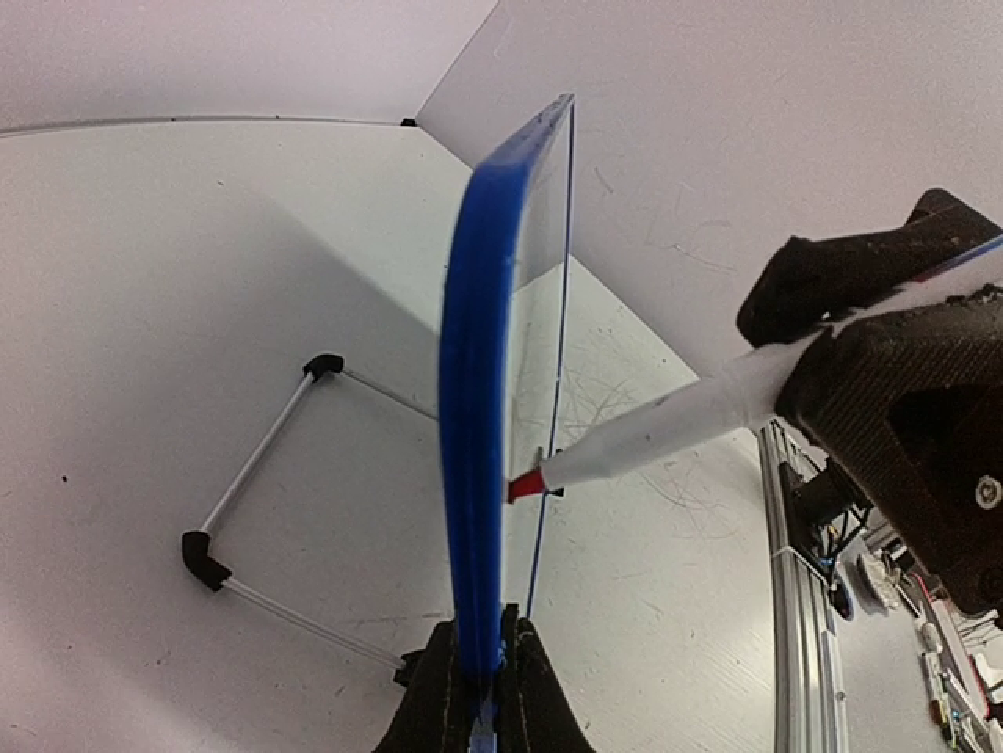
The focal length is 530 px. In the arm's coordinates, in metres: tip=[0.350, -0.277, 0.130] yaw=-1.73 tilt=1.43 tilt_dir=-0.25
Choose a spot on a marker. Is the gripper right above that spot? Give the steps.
Marker: pixel (737, 399)
Spot straight below the gripper: (489, 637)
Offset right in the picture ≈ -0.002 m
Offset up in the picture ≈ 0.006 m
Picture right, in the arm's axes = (cos(yaw), sin(yaw)) = (cos(-1.73), sin(-1.73)) = (-0.159, -0.987)
Picture up, in the arm's axes = (-sin(yaw), cos(yaw)) = (0.987, -0.159)
Move = offset right × picture right + offset up × picture up = -0.002 × (-0.159, -0.987) + 0.006 × (0.987, -0.159) = (0.006, 0.001) m
Target = tip + move = (0.350, -0.277) + (0.006, 0.001) = (0.356, -0.276) m
Length of the move = √(0.006² + 0.001²) = 0.006 m
Lined up (within 0.02 m)? 0.006 < 0.02, so yes
